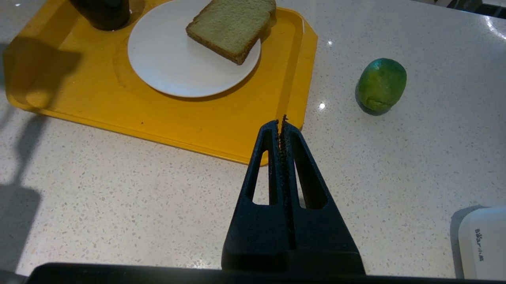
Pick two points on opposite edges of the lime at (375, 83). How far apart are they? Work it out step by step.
Real span ≈ 6.2 cm
Edges: (360, 76), (401, 96)
Apparent span = √((401 - 360)² + (96 - 76)²) = 46 px
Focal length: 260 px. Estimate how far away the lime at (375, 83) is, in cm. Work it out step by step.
Distance = focal length · real span / apparent span = 260 · 6.2 / 46 = 35.0 cm
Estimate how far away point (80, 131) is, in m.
0.346
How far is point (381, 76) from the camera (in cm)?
34.2
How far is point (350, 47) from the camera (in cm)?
43.1
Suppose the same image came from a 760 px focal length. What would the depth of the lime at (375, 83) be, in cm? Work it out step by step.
Distance = focal length · real span / apparent span = 760 · 6.2 / 46 = 102.4 cm
